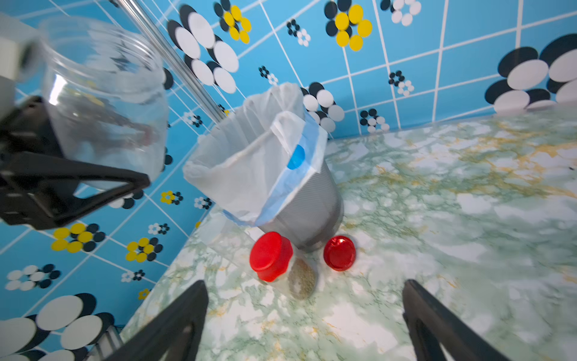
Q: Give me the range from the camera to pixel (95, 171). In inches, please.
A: 6.8 in
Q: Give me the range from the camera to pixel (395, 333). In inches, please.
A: 11.2 in
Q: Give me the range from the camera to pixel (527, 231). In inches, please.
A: 11.3 in
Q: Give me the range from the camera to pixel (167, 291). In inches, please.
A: 22.1 in
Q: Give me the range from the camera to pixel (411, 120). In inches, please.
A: 22.3 in
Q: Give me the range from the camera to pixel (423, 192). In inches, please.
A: 15.8 in
